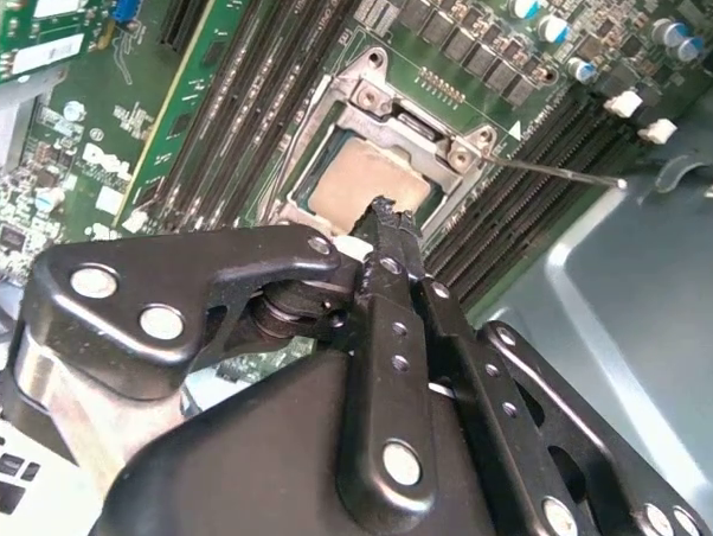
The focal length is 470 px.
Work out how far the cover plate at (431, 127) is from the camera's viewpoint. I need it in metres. Looks like 0.191 m.
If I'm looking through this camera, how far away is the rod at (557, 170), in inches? 7.9 in.
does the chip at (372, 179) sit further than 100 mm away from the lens Yes
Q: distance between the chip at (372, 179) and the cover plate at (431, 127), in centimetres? ~3.2 cm
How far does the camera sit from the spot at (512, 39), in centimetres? The depth is 17.6 cm.
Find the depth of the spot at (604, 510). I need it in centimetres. It's 8.5 cm away.
